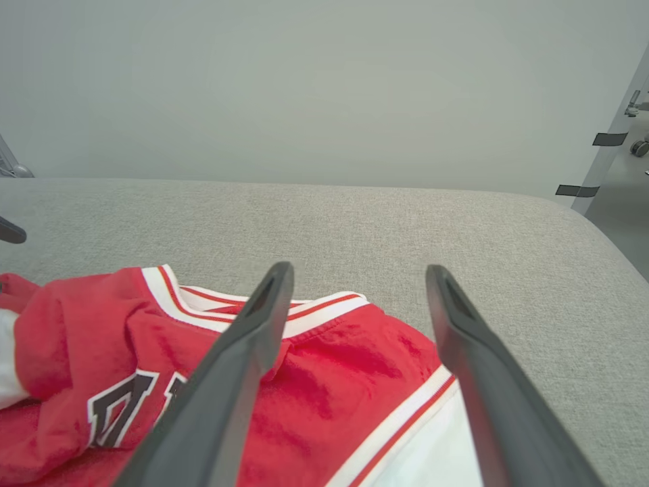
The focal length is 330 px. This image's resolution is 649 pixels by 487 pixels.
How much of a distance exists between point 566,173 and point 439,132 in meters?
0.225

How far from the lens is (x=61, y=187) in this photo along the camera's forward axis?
43.7cm

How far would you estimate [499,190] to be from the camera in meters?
0.562

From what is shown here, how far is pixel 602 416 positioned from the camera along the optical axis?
18.8 cm

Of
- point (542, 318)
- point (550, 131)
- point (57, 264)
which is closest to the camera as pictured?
point (542, 318)

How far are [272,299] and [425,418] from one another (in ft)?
0.488

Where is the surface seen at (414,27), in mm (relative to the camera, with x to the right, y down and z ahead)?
(122, -294, 437)

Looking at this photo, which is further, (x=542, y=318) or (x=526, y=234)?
(x=526, y=234)

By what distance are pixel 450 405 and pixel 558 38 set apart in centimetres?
48.3

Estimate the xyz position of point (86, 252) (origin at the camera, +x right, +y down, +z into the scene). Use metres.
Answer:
(-0.220, 0.009, 0.318)

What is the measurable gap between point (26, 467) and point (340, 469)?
0.143 m

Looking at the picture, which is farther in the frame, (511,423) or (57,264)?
(57,264)

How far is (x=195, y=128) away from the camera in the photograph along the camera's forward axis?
0.620m

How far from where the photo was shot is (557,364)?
215 mm

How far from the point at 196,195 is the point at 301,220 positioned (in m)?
0.148

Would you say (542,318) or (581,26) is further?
(581,26)

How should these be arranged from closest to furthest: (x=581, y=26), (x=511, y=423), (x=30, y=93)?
(x=511, y=423) < (x=581, y=26) < (x=30, y=93)

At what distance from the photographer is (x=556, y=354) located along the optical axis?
221 mm

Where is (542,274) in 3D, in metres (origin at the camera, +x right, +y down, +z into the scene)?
(0.197, 0.029, 0.284)

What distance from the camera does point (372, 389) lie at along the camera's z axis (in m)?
0.195

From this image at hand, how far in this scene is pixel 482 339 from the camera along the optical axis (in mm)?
75

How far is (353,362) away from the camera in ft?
0.682

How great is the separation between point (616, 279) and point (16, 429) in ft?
1.467
